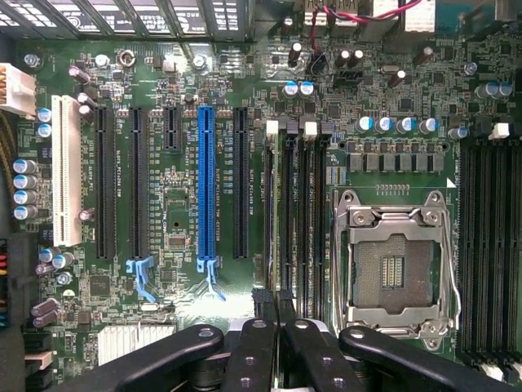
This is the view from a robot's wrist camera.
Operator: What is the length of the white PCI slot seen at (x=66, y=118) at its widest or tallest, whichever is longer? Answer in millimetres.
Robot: Somewhere around 85 mm.
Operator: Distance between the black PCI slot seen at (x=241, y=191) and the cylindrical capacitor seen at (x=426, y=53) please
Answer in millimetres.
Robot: 138 mm
